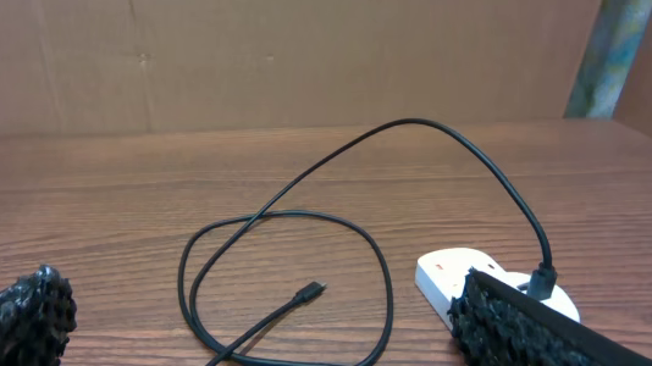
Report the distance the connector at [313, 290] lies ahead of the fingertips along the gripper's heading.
Roughly 173mm.
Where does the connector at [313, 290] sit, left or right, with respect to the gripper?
Right, judging by the image.
